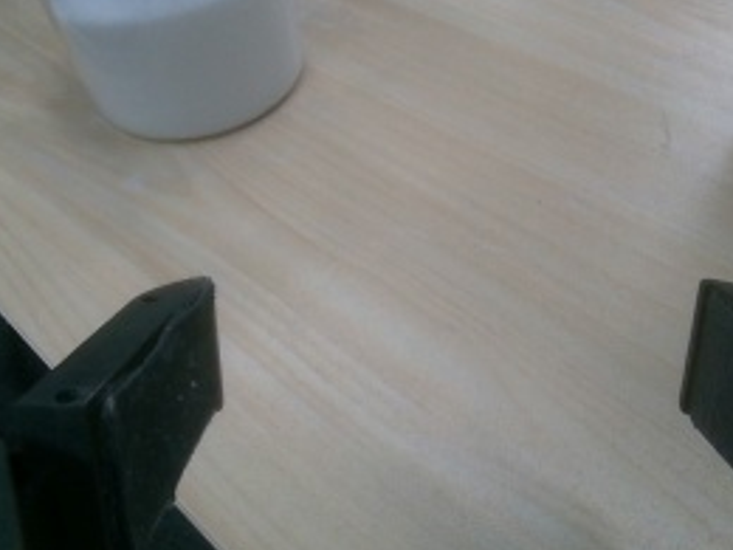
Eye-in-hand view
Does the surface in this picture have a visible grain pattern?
Yes, streaks of grain run diagonally across the surface.

Tell me how far into the scene the spot at pixel (582, 517) sits, measured from the camera. (in cm) Roughly is fine. Say it as you would aloud.
Thirteen centimetres

what's the gap in depth from the spot at pixel (317, 523) to the spot at pixel (260, 80)
(in cm) Roughly is fine. Say it as you would aloud.
Eight centimetres

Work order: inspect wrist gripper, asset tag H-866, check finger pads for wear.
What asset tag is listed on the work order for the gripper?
H-866

How far is the jar located at (176, 26) from me, looking through this camera (cm)? Roughly is fine. Say it as you would aloud.
Nineteen centimetres

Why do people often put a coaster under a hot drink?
A coaster protects the table from heat marks and moisture rings.

Estimate the camera's range to the spot at pixel (331, 365). (in cm) Roughly is fine. Say it as you would aloud.
Sixteen centimetres

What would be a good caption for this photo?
Two dark gripper fingers over a pale wood-grain surface, with a white rounded container near the top left.

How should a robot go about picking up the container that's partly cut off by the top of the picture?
It should move closer, get the whole container in view, and grip its sides gently while keeping it upright in case there is something inside.

